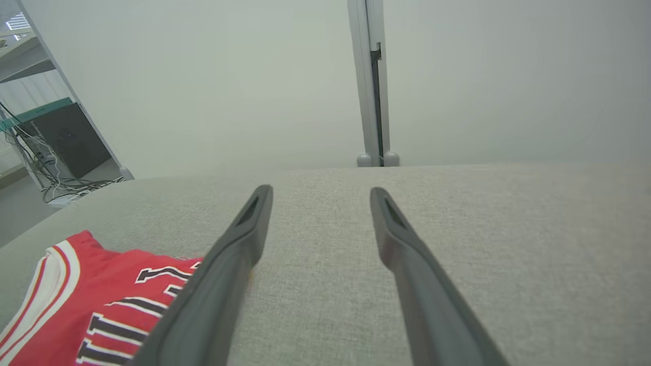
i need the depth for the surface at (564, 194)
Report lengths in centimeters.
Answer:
25.0
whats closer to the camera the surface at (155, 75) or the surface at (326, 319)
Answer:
surface at (326, 319)
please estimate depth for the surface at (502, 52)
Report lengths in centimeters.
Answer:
47.8
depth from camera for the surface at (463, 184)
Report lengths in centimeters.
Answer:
29.8
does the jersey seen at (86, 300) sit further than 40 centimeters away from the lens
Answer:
No.
